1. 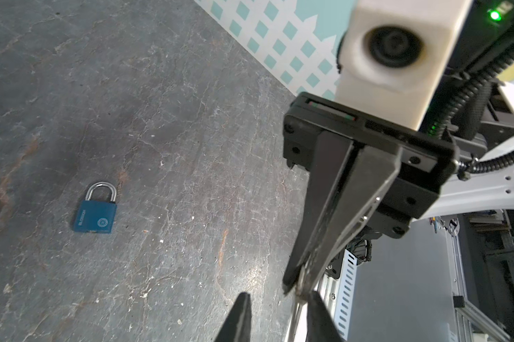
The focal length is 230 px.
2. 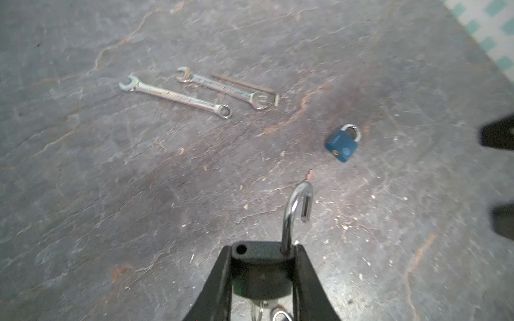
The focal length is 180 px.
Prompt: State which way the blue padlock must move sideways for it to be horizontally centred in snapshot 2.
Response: left

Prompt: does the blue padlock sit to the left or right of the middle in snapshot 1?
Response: left

